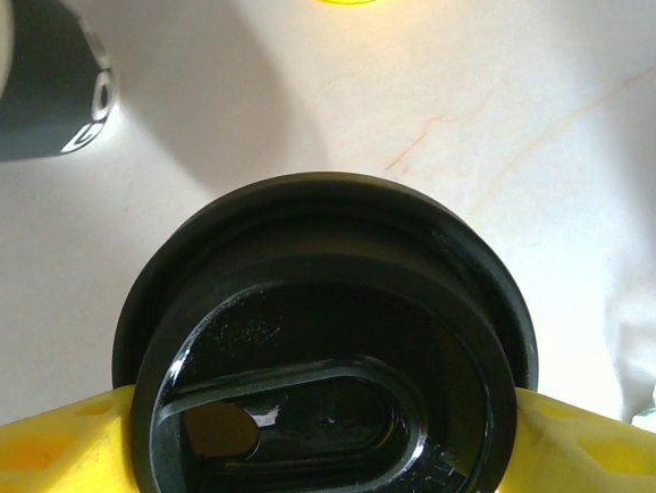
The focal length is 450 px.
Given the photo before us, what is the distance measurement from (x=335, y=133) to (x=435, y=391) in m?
0.15

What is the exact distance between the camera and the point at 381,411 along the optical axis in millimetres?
90

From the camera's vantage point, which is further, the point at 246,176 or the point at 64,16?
the point at 246,176

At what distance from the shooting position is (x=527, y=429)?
7.7 centimetres

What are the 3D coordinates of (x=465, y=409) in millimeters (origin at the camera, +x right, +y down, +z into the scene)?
(26, 31, 85)

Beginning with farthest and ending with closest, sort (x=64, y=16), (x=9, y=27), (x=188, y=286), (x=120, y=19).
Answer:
(x=120, y=19) → (x=64, y=16) → (x=9, y=27) → (x=188, y=286)

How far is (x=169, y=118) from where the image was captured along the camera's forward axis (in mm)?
208

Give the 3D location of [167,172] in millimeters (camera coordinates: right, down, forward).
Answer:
(-77, -36, 212)

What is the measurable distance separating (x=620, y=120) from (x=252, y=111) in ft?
0.57

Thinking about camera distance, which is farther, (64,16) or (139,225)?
(139,225)

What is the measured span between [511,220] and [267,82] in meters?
0.14

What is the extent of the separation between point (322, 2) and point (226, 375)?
0.18 m

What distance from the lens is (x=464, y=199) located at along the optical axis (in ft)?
0.71

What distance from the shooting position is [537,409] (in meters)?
0.08

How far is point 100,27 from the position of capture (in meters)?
0.20

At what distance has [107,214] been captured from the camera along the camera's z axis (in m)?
0.21

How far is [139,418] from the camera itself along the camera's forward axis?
0.258ft

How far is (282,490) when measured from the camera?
0.289ft

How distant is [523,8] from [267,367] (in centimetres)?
20.5

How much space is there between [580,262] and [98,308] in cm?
24.4

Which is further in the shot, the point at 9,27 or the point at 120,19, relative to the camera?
the point at 120,19

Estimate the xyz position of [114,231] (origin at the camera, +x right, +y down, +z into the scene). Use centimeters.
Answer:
(-10.5, -0.7, 21.6)

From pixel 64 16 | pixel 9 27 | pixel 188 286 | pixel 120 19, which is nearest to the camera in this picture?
pixel 188 286
